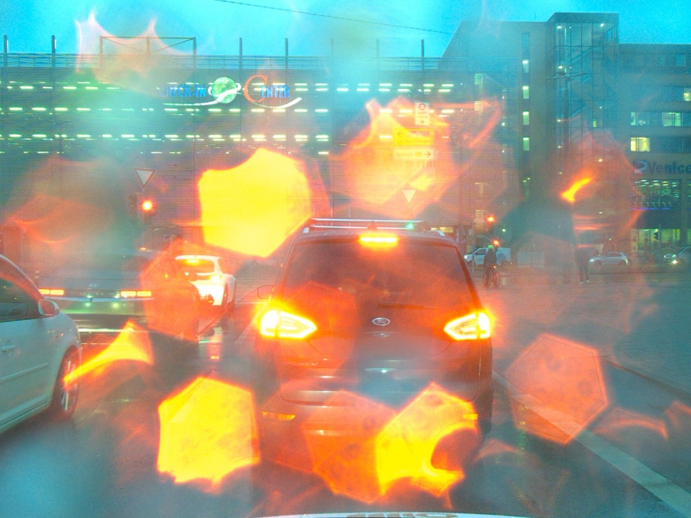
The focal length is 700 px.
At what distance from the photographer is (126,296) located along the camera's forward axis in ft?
32.4

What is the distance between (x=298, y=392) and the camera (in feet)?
15.3

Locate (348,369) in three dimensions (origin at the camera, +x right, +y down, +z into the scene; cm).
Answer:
(2, 70, 464)

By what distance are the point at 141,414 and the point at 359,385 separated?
6.12 metres

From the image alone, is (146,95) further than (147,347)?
Yes

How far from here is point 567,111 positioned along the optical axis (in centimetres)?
4463

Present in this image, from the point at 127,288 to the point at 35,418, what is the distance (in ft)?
13.3

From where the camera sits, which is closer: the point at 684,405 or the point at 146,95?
the point at 684,405

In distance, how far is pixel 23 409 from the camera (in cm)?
546

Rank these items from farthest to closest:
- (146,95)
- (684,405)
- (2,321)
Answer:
1. (146,95)
2. (684,405)
3. (2,321)

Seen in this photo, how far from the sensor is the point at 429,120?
88.8 ft

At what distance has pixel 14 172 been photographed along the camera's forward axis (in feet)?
265

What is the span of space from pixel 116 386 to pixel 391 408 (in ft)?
20.6

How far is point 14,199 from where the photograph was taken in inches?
3177

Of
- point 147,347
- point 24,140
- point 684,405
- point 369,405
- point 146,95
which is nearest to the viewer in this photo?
point 369,405

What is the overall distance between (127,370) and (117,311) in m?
0.78

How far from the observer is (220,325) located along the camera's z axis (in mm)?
17861

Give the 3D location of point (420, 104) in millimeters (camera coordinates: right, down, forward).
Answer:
(2929, -5750, 27058)

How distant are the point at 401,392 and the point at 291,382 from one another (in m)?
0.77

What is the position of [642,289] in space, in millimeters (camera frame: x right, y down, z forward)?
(10235, 1006, 23711)

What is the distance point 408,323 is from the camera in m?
4.68

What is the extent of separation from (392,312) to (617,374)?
5411mm

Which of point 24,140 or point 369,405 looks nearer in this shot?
point 369,405
